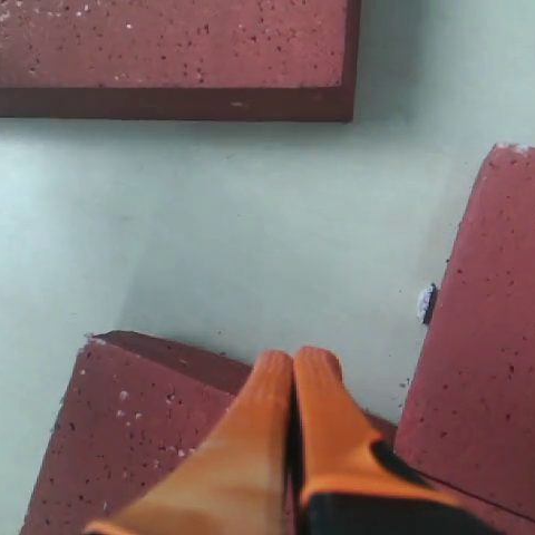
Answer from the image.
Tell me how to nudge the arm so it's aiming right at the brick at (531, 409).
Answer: 7.9 cm to the right, then 4.5 cm down
